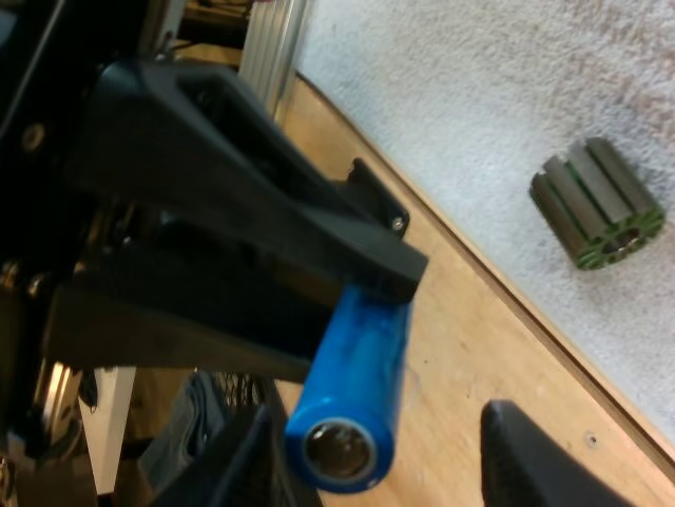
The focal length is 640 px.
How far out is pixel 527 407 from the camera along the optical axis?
1.093 ft

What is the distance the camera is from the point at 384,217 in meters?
0.429

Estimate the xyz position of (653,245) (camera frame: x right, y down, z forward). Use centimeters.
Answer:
(12.9, -0.8, 27.1)

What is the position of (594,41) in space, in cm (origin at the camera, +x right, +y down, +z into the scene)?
(11.3, -10.1, 29.4)

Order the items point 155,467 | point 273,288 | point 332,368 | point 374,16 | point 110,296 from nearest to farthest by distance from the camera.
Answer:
point 332,368 < point 110,296 < point 273,288 < point 374,16 < point 155,467

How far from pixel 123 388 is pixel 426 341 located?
980mm

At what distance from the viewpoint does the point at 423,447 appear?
40.9cm

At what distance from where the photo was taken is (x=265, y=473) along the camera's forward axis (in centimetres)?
10.1

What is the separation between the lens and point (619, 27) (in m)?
0.282

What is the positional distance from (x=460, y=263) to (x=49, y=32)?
11.19 inches

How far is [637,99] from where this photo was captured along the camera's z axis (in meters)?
0.276

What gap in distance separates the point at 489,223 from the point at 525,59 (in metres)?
0.086

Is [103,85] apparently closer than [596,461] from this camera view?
Yes

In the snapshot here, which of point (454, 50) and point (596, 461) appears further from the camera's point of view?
point (454, 50)

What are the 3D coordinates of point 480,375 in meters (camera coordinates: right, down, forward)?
(0.076, 0.063, 0.363)

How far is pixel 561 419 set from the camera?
1.034ft

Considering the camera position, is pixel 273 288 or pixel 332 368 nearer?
pixel 332 368

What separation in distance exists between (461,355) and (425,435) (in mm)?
66

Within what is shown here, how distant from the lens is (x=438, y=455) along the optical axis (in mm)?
397

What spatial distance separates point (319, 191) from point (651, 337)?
0.605 feet

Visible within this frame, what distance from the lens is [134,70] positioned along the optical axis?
0.126m

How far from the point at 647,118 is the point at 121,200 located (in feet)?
0.746

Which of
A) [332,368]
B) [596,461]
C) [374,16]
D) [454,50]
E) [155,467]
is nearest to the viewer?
[332,368]
